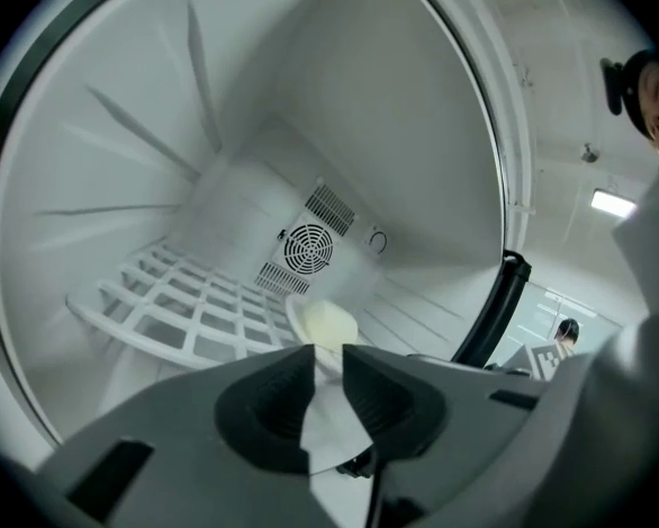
the spot at 375,288/the plate located at 326,323 farther from lens: the spot at 375,288
the spot at 359,262/the spot at 315,118 farther from lens: the spot at 359,262
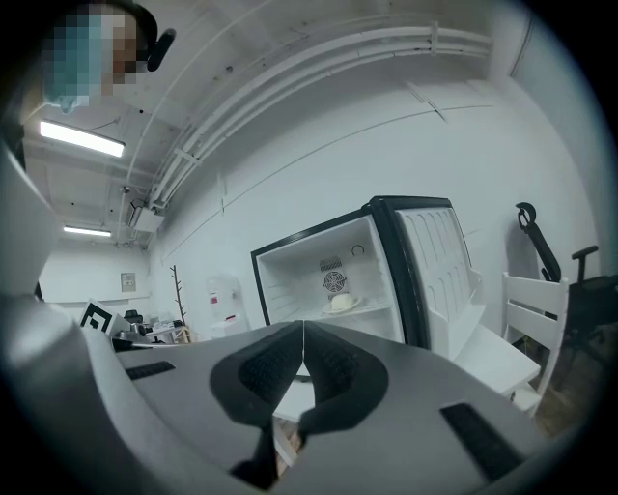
the plate located at 353,304/the spot at 265,184 farther from lens: the spot at 265,184
the spot at 343,226/the spot at 186,298 farther from lens: the spot at 186,298
